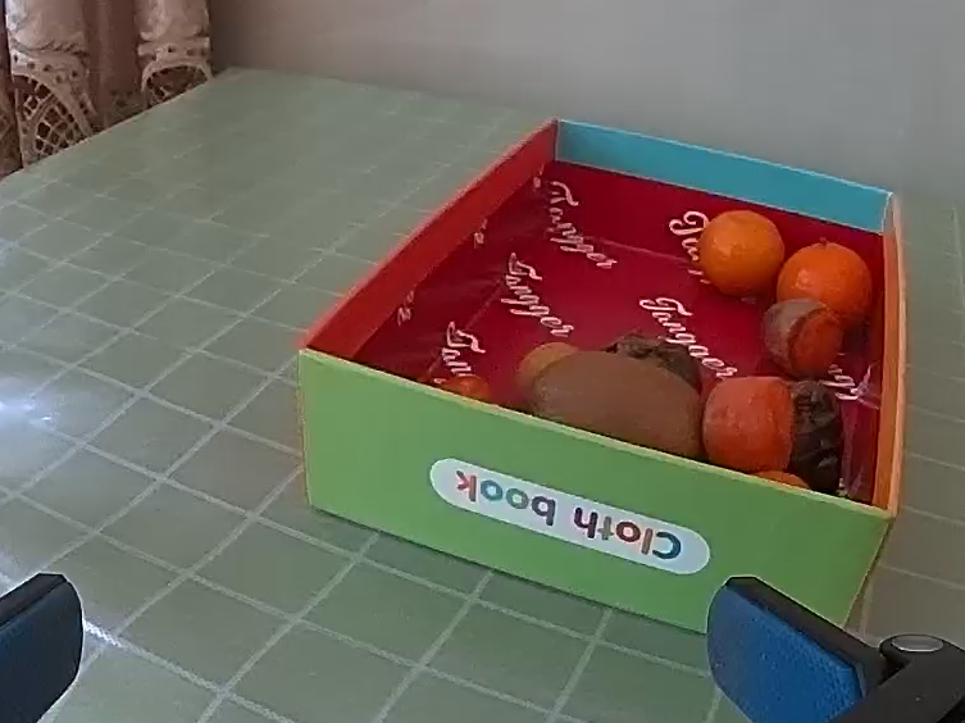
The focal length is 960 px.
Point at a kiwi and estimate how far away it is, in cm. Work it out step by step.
Position in the image: (615, 396)
Edge pixels: (539, 375), (700, 418)
Size in the image = sqrt((700 - 539)^2 + (418 - 375)^2) = 167 px
Physical size ≈ 5.1 cm
Distance = focal length * physical size / size in the image = 960 * 5.1 / 167 = 29.3 cm
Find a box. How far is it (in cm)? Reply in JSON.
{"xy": [573, 240], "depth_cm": 46.4}
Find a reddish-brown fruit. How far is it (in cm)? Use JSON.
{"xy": [800, 332], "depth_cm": 34.6}
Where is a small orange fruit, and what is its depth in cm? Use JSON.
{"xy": [743, 246], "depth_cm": 39.7}
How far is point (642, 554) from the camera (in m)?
0.245
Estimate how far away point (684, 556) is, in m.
0.238
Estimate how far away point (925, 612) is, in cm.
25.4
